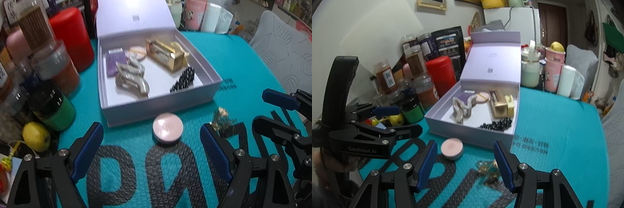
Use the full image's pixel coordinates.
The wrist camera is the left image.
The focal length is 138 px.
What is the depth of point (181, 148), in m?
0.209
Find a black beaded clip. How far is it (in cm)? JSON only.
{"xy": [184, 79], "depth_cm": 28.2}
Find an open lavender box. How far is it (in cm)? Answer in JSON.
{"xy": [162, 109], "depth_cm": 23.9}
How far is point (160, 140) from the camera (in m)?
0.202
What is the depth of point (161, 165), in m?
0.189
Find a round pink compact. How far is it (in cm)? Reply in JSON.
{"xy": [168, 128], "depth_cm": 21.2}
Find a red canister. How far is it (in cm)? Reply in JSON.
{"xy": [72, 37], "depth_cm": 25.7}
